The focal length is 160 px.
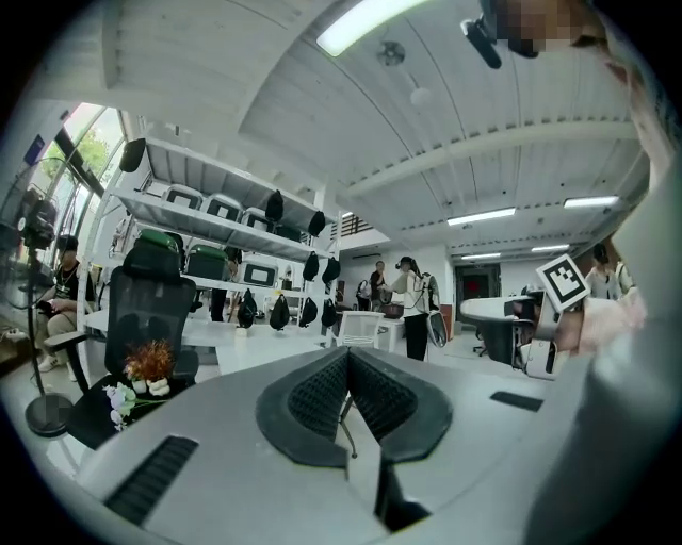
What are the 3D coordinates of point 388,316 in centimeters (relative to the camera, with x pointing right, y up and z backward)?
(63.2, -65.3, -223.6)

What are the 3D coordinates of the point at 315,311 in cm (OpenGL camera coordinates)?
(-24.7, -34.4, -135.5)

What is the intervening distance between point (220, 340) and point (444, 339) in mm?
2135

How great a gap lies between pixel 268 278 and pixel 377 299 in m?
2.654

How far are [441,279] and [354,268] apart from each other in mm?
2816

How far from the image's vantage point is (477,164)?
1.638 meters

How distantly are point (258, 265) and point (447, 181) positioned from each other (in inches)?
113.55

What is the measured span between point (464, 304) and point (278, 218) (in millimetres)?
1328

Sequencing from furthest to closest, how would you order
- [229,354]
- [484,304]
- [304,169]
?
[304,169] > [229,354] > [484,304]

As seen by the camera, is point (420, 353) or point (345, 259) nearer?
point (420, 353)

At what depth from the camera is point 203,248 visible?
0.917m

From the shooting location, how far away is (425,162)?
1.706 m

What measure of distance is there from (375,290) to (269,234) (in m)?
2.718

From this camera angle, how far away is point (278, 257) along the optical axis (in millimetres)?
1832

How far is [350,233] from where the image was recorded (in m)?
5.374

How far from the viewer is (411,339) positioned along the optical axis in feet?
5.776

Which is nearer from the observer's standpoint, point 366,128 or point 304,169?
point 366,128

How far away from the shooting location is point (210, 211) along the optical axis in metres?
0.940

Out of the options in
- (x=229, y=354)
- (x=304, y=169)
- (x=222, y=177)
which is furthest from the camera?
(x=304, y=169)

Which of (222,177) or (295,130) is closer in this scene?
(222,177)

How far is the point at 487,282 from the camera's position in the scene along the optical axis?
4.421m

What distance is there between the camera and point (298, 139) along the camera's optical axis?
1722mm

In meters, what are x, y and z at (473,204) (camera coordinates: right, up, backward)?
(2.504, 1.300, -2.506)
